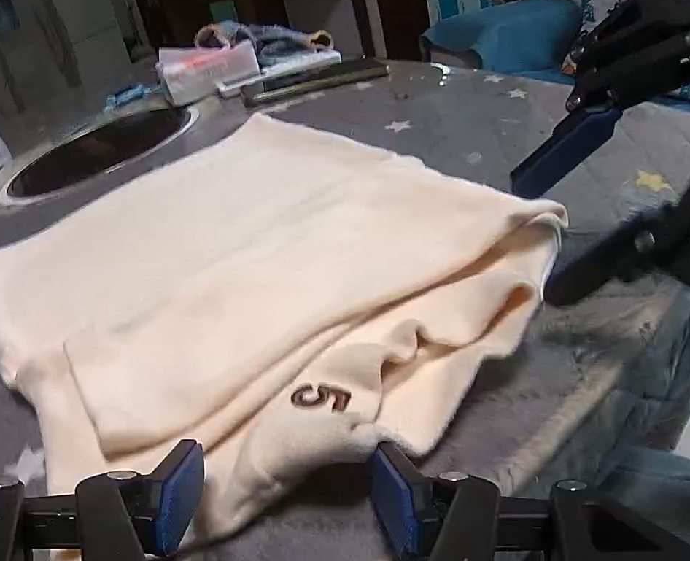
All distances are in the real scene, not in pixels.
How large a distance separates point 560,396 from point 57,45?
4979mm

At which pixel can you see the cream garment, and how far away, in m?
(254, 275), 0.244 m

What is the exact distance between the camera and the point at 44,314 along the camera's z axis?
274 mm

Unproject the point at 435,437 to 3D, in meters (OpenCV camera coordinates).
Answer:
(0.030, 0.050, 0.169)

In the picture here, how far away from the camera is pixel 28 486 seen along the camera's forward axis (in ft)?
0.596

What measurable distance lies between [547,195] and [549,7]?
63.27 inches

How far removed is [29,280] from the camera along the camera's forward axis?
0.308 meters

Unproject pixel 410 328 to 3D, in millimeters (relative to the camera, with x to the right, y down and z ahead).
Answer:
(24, 18, 200)

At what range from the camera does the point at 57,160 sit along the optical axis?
57.9 cm

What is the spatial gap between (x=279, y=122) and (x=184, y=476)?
0.373 metres

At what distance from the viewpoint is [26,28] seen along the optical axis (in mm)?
3759

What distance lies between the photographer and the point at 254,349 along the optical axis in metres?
0.207

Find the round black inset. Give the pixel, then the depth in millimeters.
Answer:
(106, 155), 543 millimeters

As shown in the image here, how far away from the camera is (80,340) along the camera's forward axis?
0.728 feet

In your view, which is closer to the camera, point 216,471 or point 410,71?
point 216,471

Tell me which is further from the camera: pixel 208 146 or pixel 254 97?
pixel 254 97

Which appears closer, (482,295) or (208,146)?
(482,295)

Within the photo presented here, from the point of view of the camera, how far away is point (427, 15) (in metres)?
2.716

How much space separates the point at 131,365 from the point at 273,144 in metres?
0.259
